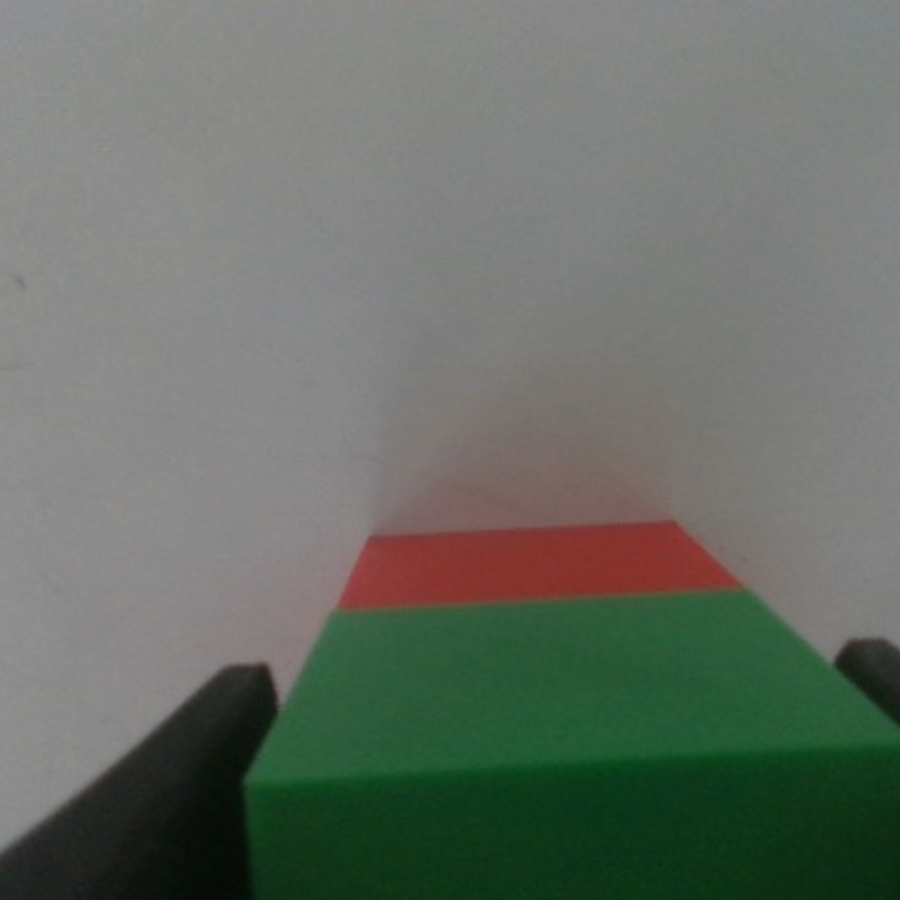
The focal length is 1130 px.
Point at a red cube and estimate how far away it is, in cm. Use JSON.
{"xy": [536, 563], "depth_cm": 15.4}
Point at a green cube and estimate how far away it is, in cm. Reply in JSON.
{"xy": [573, 748], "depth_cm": 9.0}
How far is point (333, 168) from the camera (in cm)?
17.2
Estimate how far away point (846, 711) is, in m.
0.098
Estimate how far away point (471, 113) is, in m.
0.170
